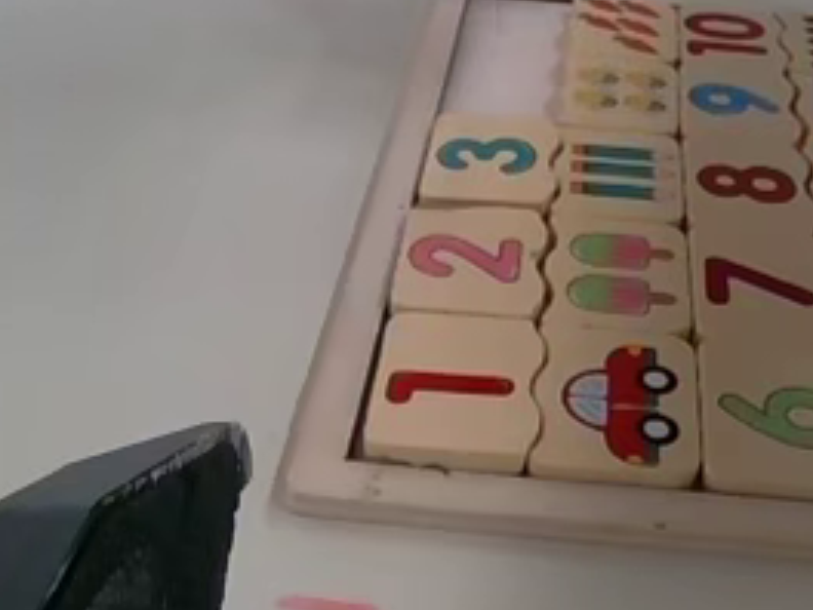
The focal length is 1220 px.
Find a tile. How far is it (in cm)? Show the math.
Position in the image: (454, 408)
Edge pixels: (375, 386), (531, 399)
Size in the image = √((531 - 375)² + (399 - 386)²) = 157 px
True size ≈ 2.7 cm
Depth = focal length · true size / size in the image = 1220 · 2.7 / 157 = 21.0 cm
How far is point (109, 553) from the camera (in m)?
0.07
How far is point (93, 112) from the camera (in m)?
0.28
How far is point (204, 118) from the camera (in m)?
0.28
